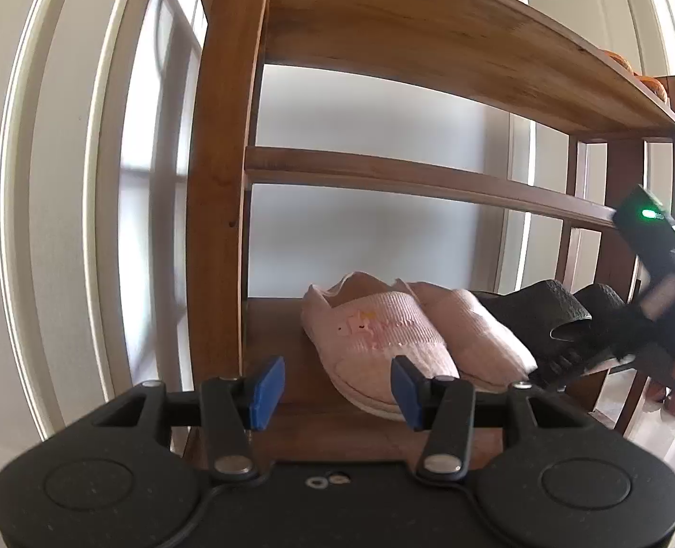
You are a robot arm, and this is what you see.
The spot at pixel (466, 223) is at a depth of 66.9 cm.
The spot at pixel (115, 47) is at a depth of 19.5 cm.
The spot at pixel (510, 114) is at a depth of 62.1 cm.
The spot at pixel (54, 159) is at a depth of 19.5 cm.
The spot at pixel (71, 185) is at a depth of 20.3 cm.
The spot at pixel (387, 275) is at a depth of 66.3 cm.
Seen from the camera, the spot at pixel (517, 185) lies at a depth of 26.5 cm.
